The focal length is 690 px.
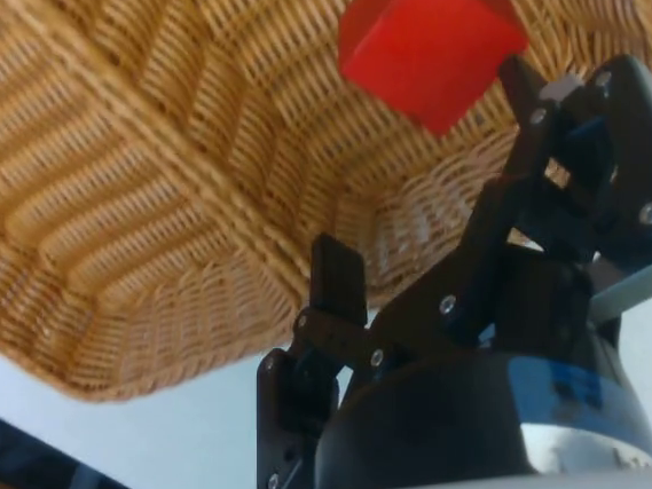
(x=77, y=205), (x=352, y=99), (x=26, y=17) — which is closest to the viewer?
(x=26, y=17)

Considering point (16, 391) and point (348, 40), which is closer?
point (348, 40)

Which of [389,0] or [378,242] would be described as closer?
[389,0]

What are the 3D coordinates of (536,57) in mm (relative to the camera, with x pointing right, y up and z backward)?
(93, 82, -310)

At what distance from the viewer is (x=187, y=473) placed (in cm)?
63.8

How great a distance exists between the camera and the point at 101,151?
0.37 metres

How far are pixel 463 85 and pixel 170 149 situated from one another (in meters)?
0.12

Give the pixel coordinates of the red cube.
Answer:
[431,44]

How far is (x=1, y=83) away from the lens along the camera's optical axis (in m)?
0.35

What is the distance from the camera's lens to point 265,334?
383 mm

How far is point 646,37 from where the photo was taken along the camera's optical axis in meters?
0.26

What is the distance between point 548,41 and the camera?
0.31 metres

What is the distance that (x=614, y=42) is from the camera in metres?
0.28

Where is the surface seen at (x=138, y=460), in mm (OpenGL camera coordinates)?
(-168, -194, -627)

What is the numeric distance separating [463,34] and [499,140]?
0.11 m

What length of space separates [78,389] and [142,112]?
0.23 meters

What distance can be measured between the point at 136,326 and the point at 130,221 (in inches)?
3.08

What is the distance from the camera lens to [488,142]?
0.33 m
